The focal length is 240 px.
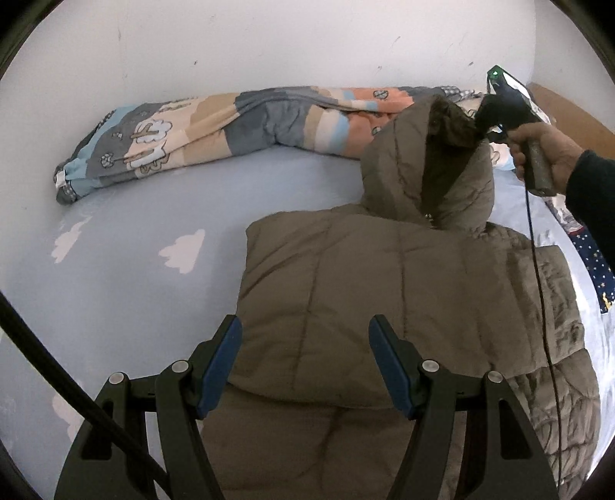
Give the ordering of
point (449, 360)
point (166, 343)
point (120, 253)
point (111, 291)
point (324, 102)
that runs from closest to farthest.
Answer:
point (449, 360) → point (166, 343) → point (111, 291) → point (120, 253) → point (324, 102)

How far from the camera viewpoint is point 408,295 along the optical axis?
17.9 centimetres

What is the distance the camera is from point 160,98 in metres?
0.724

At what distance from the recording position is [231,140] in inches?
18.53

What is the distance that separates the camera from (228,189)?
1.399 feet

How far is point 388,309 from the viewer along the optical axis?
0.173m

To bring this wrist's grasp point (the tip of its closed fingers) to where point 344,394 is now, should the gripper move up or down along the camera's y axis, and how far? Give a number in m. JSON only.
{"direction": "down", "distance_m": 0.061}

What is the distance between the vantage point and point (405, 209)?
0.962 ft

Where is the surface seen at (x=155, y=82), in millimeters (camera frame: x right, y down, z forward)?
(-655, -754, 659)

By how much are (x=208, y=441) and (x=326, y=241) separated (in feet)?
0.675

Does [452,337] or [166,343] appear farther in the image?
[166,343]

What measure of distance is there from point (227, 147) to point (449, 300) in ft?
1.679

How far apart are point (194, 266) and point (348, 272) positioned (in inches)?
8.52

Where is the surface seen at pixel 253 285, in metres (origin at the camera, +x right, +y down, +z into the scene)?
(-0.044, 0.025, 0.196)

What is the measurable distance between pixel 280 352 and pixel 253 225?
143mm

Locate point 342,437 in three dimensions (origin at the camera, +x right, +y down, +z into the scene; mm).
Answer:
(28, 136, 138)

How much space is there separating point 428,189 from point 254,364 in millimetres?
378

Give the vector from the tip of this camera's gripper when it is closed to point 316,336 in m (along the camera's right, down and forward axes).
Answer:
(0.008, 0.023, 0.032)

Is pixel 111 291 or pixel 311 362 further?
pixel 111 291

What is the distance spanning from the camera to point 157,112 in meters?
0.532

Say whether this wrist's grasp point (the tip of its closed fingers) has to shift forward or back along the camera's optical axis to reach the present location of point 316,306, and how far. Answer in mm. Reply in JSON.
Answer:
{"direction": "forward", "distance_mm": 46}

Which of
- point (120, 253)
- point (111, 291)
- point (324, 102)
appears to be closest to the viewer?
point (111, 291)

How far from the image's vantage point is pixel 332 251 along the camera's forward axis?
0.682 feet

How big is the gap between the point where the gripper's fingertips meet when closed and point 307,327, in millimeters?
40

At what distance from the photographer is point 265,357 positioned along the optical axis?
6.25 inches

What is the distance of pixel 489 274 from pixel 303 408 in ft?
0.701

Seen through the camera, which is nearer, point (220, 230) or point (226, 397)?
point (226, 397)
